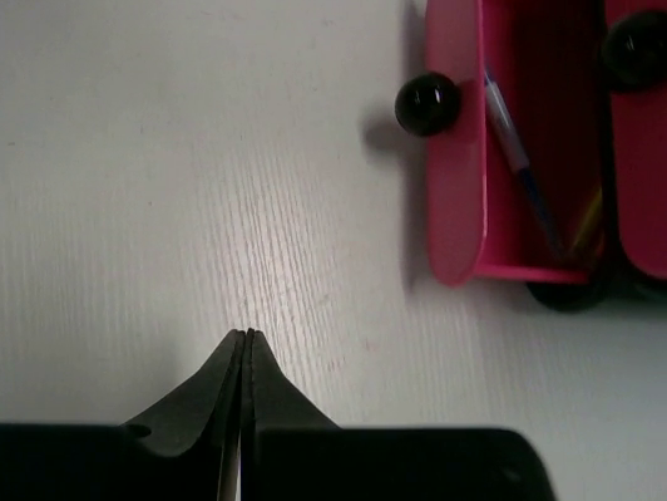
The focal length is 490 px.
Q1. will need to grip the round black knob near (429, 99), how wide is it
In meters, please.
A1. Around 0.030 m, I'd say.

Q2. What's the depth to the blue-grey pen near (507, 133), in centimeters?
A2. I'd estimate 25.8 cm.

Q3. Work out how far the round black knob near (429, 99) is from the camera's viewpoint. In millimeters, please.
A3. Roughly 230 mm from the viewpoint.

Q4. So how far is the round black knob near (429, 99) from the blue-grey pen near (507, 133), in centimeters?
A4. Approximately 5.9 cm.

